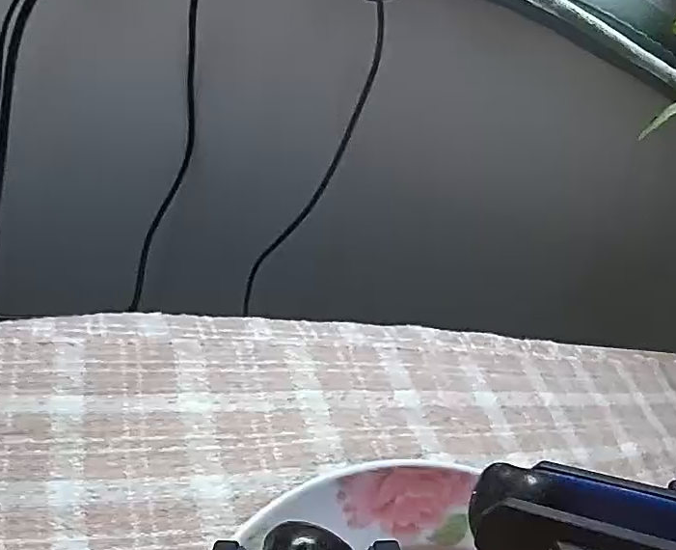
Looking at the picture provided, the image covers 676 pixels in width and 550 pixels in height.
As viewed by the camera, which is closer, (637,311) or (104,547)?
(104,547)

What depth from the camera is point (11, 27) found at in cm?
26.0

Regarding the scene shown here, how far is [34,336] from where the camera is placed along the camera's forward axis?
0.213 meters

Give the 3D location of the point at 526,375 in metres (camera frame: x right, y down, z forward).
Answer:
(0.104, 0.053, 0.314)

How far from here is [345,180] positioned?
1.293 ft

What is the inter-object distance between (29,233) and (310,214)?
184 mm

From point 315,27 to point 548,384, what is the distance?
24.2 cm

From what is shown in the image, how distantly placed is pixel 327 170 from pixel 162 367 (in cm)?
20.3

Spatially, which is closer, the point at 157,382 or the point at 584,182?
the point at 157,382

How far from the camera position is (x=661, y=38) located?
431mm

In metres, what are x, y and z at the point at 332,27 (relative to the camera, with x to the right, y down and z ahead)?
(-0.002, -0.147, 0.328)

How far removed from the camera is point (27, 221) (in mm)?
332

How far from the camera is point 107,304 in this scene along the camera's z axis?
38.6cm

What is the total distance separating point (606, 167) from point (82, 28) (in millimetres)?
393

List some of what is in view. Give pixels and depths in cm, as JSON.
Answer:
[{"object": "white flowered plate", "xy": [319, 482], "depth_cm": 16.3}]

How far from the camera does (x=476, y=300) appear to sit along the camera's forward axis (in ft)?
1.650

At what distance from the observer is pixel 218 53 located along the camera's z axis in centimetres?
31.8

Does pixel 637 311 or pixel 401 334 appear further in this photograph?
pixel 637 311
